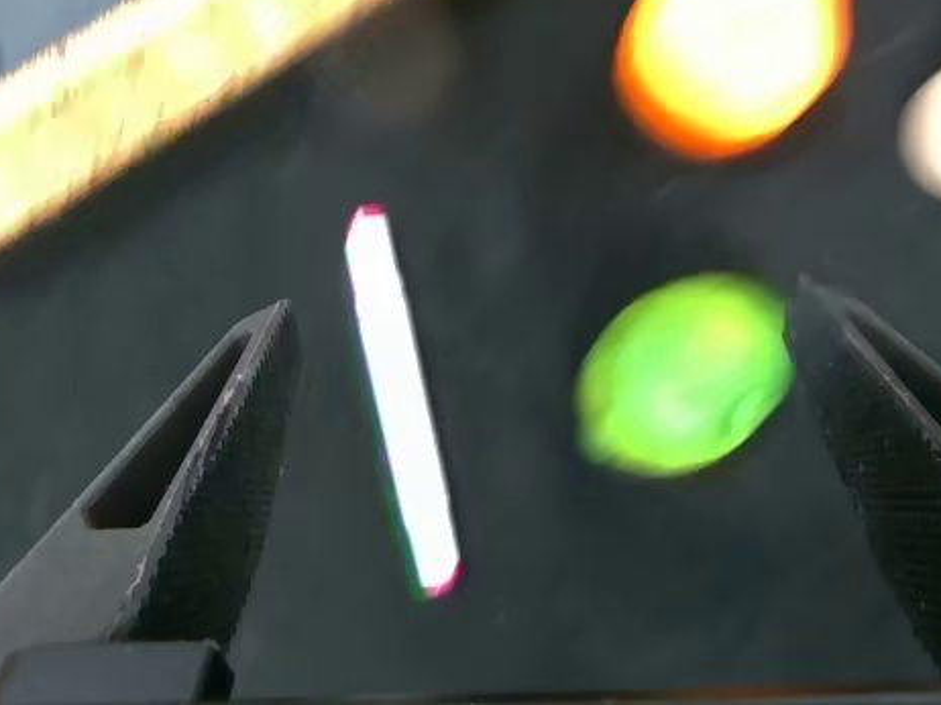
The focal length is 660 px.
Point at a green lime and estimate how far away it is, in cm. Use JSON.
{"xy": [687, 371], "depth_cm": 21.6}
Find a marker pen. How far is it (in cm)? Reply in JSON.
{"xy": [402, 398], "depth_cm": 26.9}
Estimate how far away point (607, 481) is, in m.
0.274
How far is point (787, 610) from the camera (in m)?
0.268
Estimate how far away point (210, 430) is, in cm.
8.9
